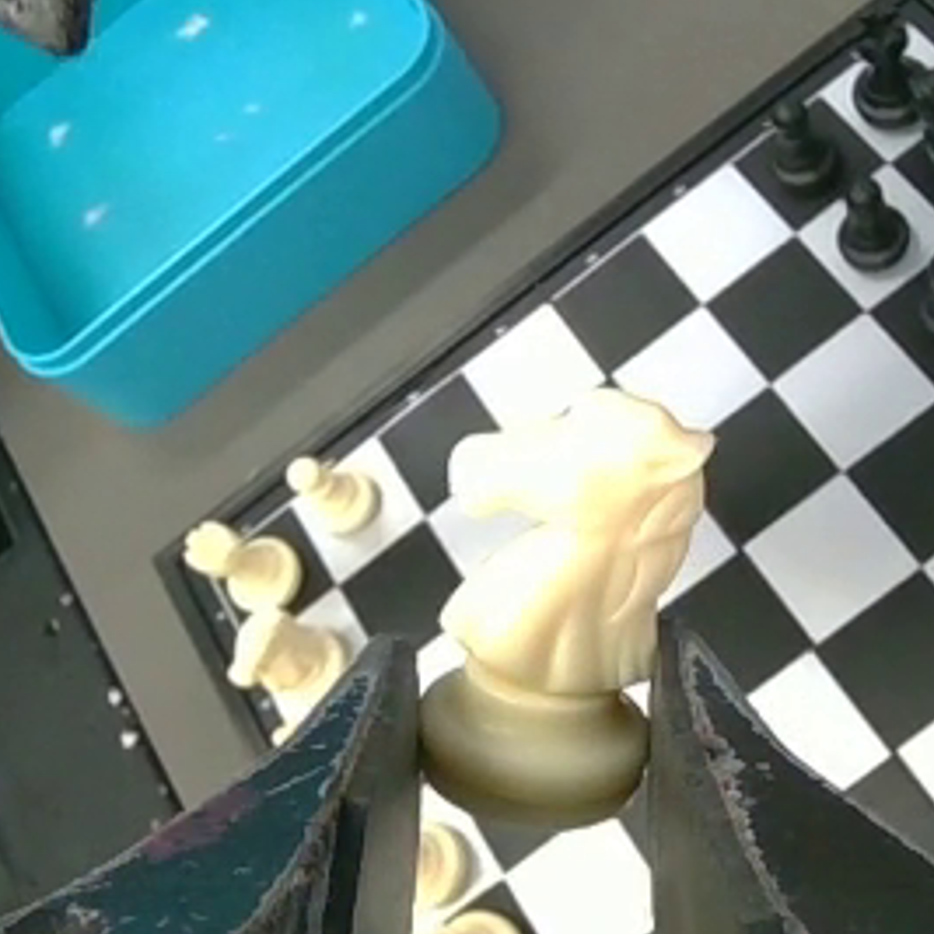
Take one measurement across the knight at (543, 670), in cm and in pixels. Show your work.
True size: about 4.1 cm
Edges: (519, 820), (590, 393)
Apparent size = sqrt((590 - 519)^2 + (820 - 393)^2) = 433 px
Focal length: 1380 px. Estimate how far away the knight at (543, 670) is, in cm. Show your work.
Depth = focal length * true size / apparent size = 1380 * 4.1 / 433 = 13.1 cm
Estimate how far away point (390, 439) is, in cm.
44.1
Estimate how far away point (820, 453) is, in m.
0.392
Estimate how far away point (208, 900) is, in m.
0.079
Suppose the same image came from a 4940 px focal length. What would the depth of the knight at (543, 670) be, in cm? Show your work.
Depth = focal length * true size / apparent size = 4940 * 4.1 / 433 = 46.8 cm
